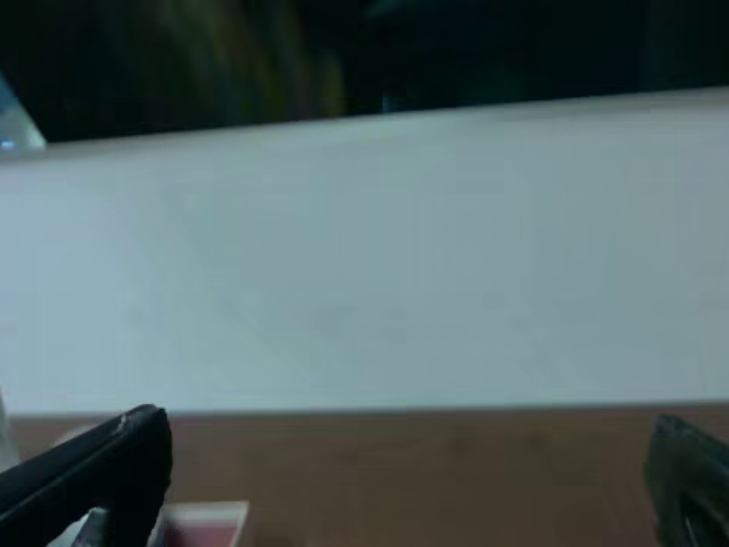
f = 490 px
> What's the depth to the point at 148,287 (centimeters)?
I'd estimate 66.3 cm.
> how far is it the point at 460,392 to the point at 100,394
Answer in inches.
My estimate is 19.8 in.
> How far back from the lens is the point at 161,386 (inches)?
It's about 27.5 in away.
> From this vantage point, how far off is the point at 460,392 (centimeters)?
The depth is 62.6 cm.
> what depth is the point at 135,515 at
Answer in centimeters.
8.9 cm or so.
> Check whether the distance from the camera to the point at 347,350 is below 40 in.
yes
